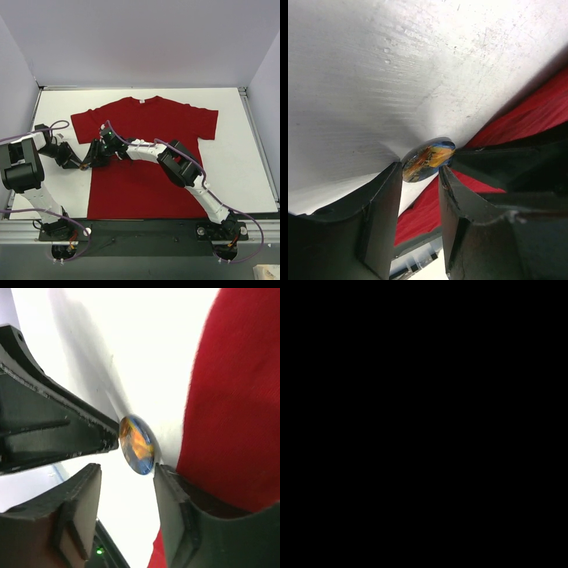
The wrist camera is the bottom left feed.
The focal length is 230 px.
For this frame, decide whether the end effector is aligned with the brooch near (138,444) to within 0.8 in.
Answer:
Yes
How far does the hand need to go straight ahead to be even with the brooch near (138,444)?
Answer:
0.3 in
